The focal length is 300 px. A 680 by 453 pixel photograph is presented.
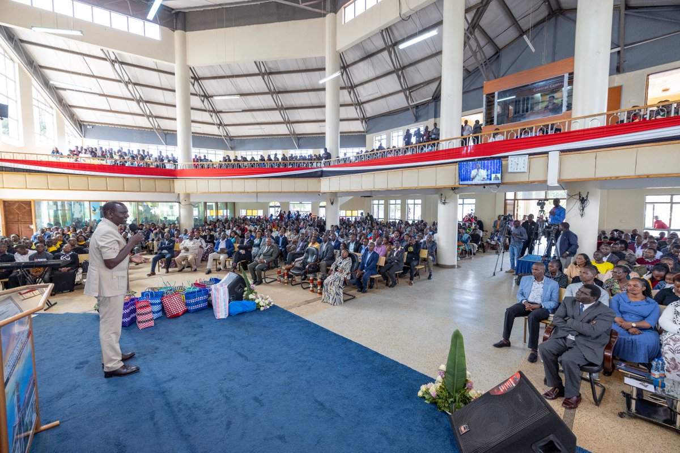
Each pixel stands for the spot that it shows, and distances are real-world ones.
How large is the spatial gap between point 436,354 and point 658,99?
51.0 ft

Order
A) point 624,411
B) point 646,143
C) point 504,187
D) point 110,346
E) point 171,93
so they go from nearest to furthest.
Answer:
point 624,411, point 110,346, point 646,143, point 504,187, point 171,93

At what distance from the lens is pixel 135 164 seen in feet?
51.0

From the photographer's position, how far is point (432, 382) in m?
3.41

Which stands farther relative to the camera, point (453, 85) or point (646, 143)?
point (453, 85)

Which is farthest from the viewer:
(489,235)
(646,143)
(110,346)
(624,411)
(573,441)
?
(489,235)

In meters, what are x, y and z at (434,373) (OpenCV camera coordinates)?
(1.15, 1.78, 3.59)

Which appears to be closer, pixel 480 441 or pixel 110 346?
pixel 480 441

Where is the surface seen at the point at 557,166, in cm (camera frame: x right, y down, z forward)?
(530, -147, 719)

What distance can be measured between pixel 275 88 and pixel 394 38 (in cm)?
908

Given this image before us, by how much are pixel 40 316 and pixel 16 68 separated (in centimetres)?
2022

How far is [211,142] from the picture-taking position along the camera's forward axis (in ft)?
88.5

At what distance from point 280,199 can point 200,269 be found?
22.1 ft

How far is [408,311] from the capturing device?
579 cm

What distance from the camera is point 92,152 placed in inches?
683

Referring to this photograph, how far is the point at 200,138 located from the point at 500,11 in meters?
23.9

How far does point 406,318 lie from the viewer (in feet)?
17.8

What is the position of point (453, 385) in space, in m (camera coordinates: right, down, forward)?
(1.12, 1.57, 2.92)

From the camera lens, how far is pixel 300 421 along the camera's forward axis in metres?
2.79

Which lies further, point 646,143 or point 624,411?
point 646,143

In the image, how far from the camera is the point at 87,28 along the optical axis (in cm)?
1552

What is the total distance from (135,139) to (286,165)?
55.8 feet

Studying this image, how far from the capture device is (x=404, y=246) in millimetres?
8438
